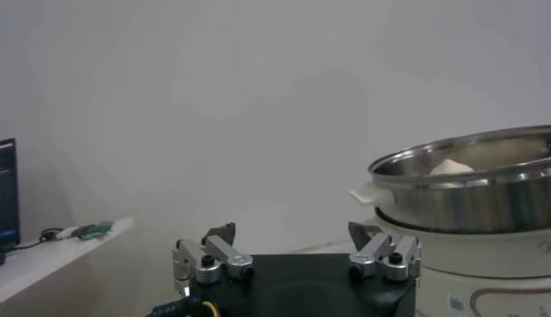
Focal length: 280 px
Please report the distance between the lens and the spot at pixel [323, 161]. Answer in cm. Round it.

72

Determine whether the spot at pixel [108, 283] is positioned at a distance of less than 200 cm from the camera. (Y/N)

Y

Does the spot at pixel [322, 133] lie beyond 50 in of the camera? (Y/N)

N

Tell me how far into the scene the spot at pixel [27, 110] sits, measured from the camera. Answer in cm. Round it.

73

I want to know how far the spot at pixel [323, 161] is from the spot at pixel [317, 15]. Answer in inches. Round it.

14

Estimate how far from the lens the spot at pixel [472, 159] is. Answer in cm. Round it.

52

